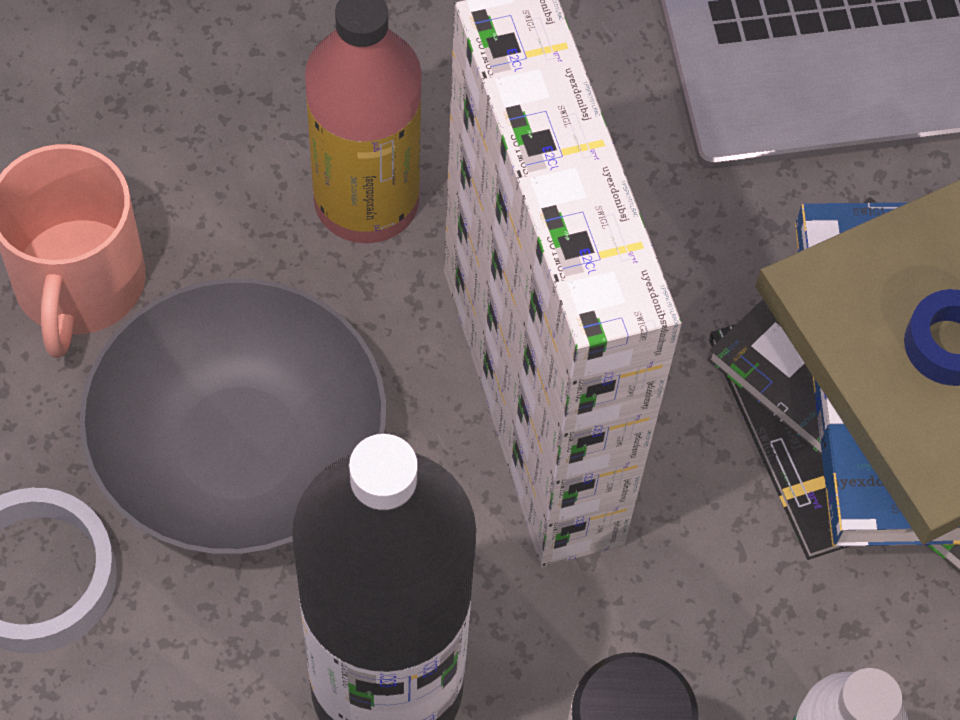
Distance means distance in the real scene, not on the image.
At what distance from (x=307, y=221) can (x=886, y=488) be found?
40.5 centimetres

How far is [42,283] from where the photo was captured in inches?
49.03

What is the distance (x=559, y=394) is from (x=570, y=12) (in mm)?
449

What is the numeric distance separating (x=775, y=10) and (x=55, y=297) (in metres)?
0.528

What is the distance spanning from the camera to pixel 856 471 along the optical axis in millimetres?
1220

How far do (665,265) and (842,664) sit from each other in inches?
11.09

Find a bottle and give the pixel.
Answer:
(385,584)

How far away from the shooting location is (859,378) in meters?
1.221

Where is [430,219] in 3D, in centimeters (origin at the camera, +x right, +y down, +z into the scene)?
(-3.2, -9.1, 134.8)

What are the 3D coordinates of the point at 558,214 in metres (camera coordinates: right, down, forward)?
(0.038, -0.071, 1.020)

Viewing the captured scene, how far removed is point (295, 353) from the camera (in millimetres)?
1283

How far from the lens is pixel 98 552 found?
1211 mm

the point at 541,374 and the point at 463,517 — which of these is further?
the point at 541,374

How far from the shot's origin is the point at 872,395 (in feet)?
3.992

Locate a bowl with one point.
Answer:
[226, 411]

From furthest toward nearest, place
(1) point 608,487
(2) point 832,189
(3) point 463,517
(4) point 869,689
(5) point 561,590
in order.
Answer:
(2) point 832,189, (5) point 561,590, (1) point 608,487, (4) point 869,689, (3) point 463,517

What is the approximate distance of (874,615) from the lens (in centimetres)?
123.5

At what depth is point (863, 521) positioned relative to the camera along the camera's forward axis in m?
1.206

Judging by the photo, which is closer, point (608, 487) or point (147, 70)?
point (608, 487)
